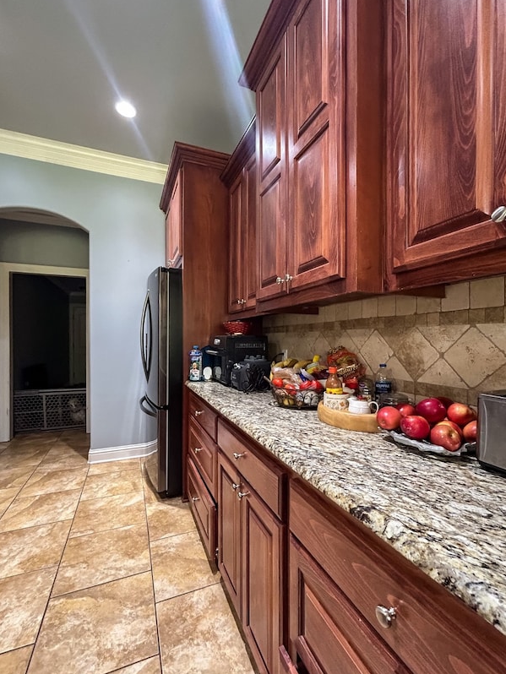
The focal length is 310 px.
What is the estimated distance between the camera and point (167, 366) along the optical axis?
7.23ft

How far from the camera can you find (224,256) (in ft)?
7.89

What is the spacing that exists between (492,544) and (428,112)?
92 centimetres

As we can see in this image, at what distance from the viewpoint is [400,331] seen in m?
1.20

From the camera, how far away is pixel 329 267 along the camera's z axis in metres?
1.03

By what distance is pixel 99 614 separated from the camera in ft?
4.28

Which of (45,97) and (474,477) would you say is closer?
(474,477)

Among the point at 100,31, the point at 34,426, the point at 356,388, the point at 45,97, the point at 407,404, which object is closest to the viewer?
the point at 407,404

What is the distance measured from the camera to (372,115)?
93 centimetres

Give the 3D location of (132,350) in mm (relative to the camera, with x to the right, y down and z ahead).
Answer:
(-1188, 132, 3089)

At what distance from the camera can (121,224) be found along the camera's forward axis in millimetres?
3048

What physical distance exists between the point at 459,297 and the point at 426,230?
33 centimetres

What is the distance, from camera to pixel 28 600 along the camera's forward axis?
138 cm

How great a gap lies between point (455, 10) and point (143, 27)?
5.71 feet

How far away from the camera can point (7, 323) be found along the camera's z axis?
11.6 feet

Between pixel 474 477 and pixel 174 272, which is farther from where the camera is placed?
pixel 174 272

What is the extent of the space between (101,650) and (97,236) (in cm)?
293

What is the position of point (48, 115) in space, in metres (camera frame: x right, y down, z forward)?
(-1.55, -1.69, 2.42)

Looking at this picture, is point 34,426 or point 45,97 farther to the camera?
point 34,426

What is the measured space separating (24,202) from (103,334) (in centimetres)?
130

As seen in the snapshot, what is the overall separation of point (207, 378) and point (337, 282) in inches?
54.8

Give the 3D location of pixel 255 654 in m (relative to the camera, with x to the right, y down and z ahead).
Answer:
(0.01, 1.03, 0.99)

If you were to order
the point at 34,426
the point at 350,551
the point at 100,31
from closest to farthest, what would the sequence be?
the point at 350,551 < the point at 100,31 < the point at 34,426
